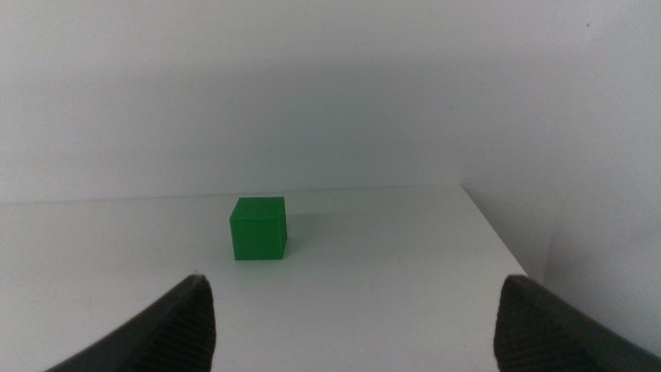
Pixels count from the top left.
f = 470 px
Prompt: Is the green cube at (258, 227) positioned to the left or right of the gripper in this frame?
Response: left

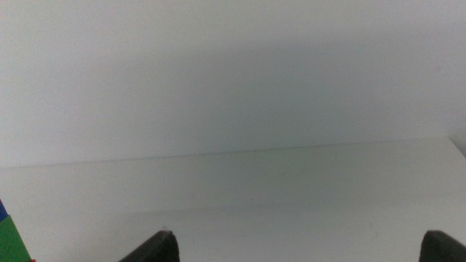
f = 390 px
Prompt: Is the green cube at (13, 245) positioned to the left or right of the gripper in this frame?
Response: left

